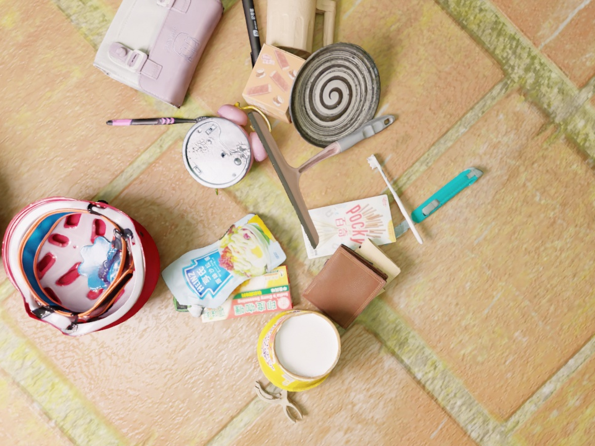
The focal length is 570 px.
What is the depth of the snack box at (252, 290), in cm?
98.2
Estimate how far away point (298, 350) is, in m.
0.872
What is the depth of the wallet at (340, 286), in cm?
96.3
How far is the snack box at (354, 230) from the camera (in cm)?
99.0
